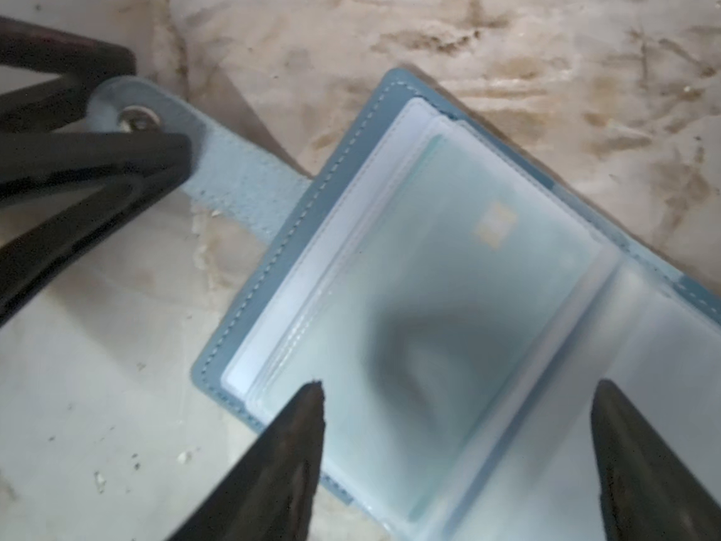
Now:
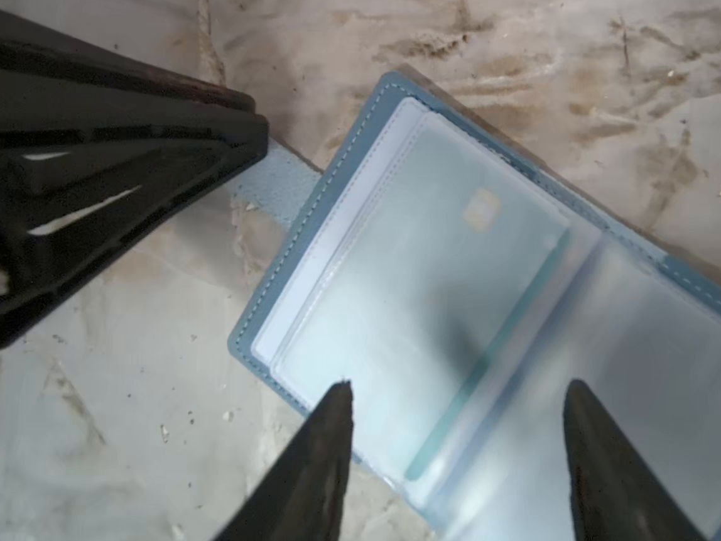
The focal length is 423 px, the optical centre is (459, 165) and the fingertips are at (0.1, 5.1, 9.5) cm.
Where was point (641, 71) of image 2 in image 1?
[659, 84]
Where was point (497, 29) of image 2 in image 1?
[512, 27]
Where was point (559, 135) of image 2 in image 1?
[574, 146]
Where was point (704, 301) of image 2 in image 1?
[719, 322]
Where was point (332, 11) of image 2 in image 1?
out of view
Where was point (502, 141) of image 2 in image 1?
[515, 150]
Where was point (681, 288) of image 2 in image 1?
[697, 309]
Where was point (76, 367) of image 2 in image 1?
out of view
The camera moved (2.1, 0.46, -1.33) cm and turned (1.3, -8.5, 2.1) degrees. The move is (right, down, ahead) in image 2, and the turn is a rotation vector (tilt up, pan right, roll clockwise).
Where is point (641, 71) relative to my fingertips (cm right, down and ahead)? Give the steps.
Match in image 1: (659, 84)
Lens distortion: small
Without the rotation = (659, 84) rotated by (-1.3, 8.5, -2.1) degrees = (738, 78)
Disparity in x = 738 − 641 = 97 px
Pixels from centre = 738 − 459 = 279 px
Depth = (focal length × move right − pixels from centre × move ahead) / disparity = (423 × 2.1 − 279 × (-1.33)) / 97 = (888.3 − (-371.07)) / 97 = 1259.37 / 97 = 13.0 cm
Right of the camera ≈ 5.6 cm
Down from the camera ≈ -2.7 cm
Offset = (right, down, depth) − fingertips = (5.6, -2.7, 13.0) − (0.1, 5.1, 9.5) = (5.5, -7.8, 3.5) cm
Is that point where the fingertips would close? no
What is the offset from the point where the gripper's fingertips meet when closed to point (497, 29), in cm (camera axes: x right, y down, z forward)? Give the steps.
Match in image 1: (512, 27)
Lens distortion: small
Without the rotation = (512, 27) rotated by (-1.3, 8.5, -2.1) degrees = (572, 31)
Disparity in x = 572 − 497 = 75 px
Pixels from centre = 572 − 459 = 113 px
Depth = (focal length × move right − pixels from centre × move ahead) / disparity = (423 × 2.1 − 113 × (-1.33)) / 75 = (888.3 − (-150.29)) / 75 = 1038.59 / 75 = 13.8 cm
Right of the camera ≈ 1.3 cm
Down from the camera ≈ -4.2 cm
Offset = (right, down, depth) − fingertips = (1.3, -4.2, 13.8) − (0.1, 5.1, 9.5) = (1.2, -9.3, 4.3) cm
Is that point where the fingertips would close? no
